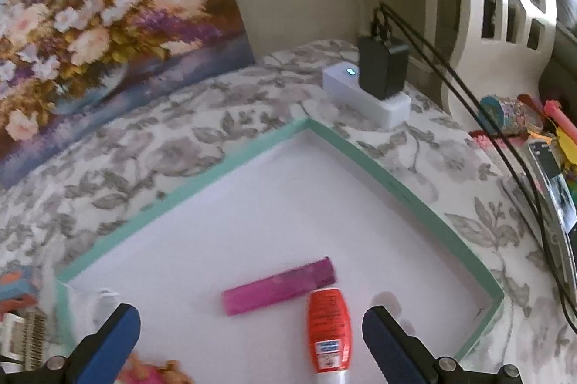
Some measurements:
Can you tell me if the pink bar is right or left of the tray located at (375, 169) in this shot?
[A] left [B] right
-> A
To get to the flower painting in this view, which way must the pink bar slide, left or right?
[A] left [B] right
-> A
For the tray located at (375, 169) to reach the flower painting, which vertical direction in the image does it need to move?
[A] down [B] up
-> B
With respect to the pink bar located at (279, 287), what is the relative position of the black adapter located at (379, 65) along the camera's left/right, up/down and forward/back axes?
[A] left 11 centimetres; up 20 centimetres; forward 3 centimetres [B] right 11 centimetres; up 20 centimetres; forward 3 centimetres [C] left 11 centimetres; down 20 centimetres; forward 3 centimetres [D] right 11 centimetres; down 20 centimetres; forward 3 centimetres
-> B
